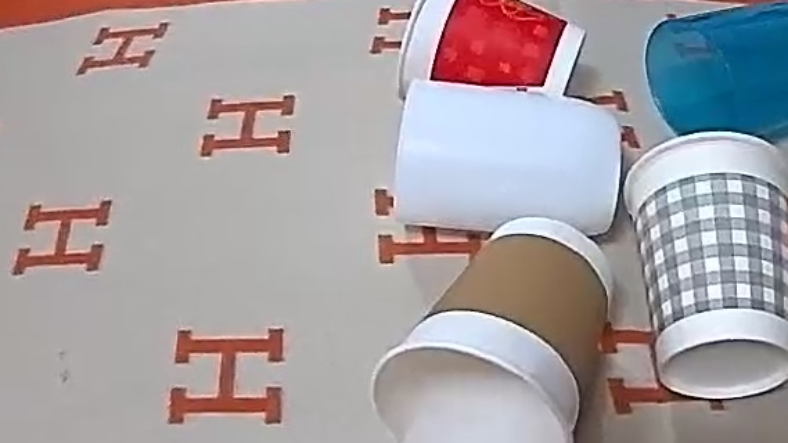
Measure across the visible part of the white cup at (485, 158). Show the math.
True span ≈ 9.2 cm
Edges: (396, 150), (619, 171)
Apparent span = √((619 - 396)² + (171 - 150)²) = 224 px
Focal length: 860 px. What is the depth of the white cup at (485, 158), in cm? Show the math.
Depth = focal length · true span / apparent span = 860 · 9.2 / 224 = 35.3 cm
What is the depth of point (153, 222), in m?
0.382
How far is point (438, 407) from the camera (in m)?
0.315
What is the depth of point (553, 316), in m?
0.281
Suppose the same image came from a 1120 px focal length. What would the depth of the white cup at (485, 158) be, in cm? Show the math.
Depth = focal length · true span / apparent span = 1120 · 9.2 / 224 = 46.0 cm
